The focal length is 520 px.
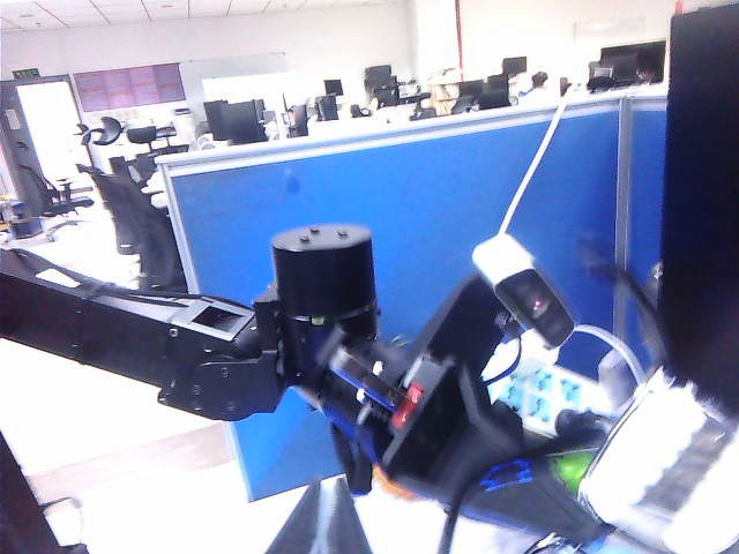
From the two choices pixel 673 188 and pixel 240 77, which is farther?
pixel 240 77

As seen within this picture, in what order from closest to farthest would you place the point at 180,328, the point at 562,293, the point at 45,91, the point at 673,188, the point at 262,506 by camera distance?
the point at 180,328, the point at 673,188, the point at 262,506, the point at 562,293, the point at 45,91

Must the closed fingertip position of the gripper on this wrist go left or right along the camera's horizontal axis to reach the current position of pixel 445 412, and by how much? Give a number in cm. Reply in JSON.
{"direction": "right", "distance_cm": 4.0}

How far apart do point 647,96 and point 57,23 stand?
6.505 metres

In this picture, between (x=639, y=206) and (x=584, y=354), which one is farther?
(x=584, y=354)

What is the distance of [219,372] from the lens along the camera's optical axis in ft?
1.020

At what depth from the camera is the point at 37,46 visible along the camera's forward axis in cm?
549.0

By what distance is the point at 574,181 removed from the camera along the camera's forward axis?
705 millimetres

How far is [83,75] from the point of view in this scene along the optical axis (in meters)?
5.633

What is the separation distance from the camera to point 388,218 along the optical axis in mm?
637

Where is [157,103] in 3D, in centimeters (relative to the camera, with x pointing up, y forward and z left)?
(190.5, 584.2, 241.8)

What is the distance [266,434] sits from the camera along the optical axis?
67.2 cm

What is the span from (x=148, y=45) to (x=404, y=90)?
289.0 cm

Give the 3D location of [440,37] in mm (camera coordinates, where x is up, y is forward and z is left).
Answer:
(2855, 6327, -772)

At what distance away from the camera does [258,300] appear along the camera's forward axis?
315 mm

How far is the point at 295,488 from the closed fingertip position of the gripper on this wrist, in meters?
0.668

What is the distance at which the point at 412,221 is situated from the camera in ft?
2.125

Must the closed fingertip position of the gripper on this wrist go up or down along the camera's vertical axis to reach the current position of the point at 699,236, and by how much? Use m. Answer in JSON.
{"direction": "up", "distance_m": 0.071}

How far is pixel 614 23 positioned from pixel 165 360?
7.082 meters

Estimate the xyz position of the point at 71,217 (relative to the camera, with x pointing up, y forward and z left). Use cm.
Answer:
(60.5, 552.5, 319.2)

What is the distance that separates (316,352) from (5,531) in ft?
1.021

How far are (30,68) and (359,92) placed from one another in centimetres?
352.7

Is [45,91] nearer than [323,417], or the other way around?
[323,417]

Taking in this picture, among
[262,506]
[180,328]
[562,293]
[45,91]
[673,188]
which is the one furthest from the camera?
[45,91]

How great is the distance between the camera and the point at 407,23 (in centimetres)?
626.2

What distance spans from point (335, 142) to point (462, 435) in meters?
0.430

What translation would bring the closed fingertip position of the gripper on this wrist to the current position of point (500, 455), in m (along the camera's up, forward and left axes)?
(-0.038, 0.125, -0.061)
